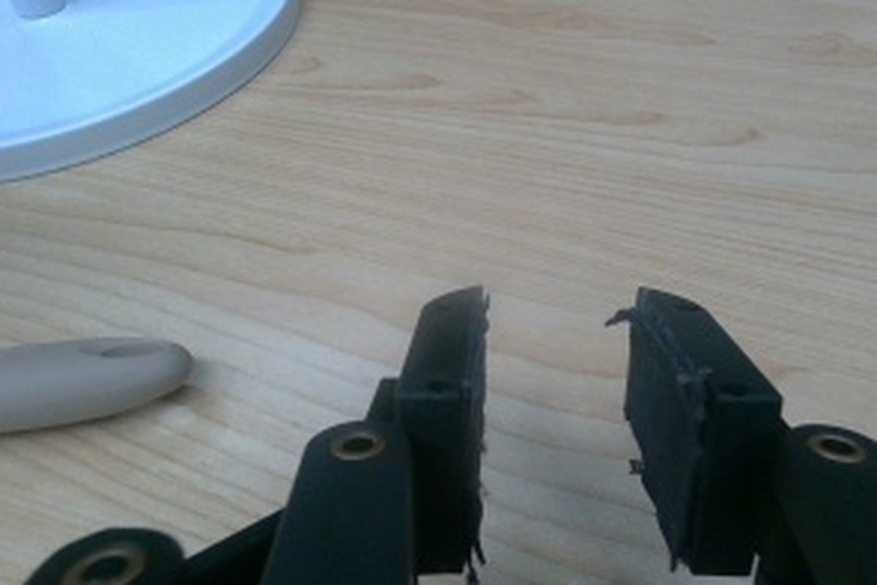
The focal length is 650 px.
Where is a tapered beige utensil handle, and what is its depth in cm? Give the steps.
Pixel: (67, 383)
Edge pixels: (21, 346), (31, 429)
Size in pixels = √((31 - 21)² + (429 - 346)²) = 84 px
Actual size ≈ 1.9 cm
Distance = focal length × actual size / size in pixels = 650 × 1.9 / 84 = 14.7 cm
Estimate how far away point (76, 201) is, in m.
0.207
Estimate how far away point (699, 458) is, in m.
0.077
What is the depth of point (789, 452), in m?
0.072
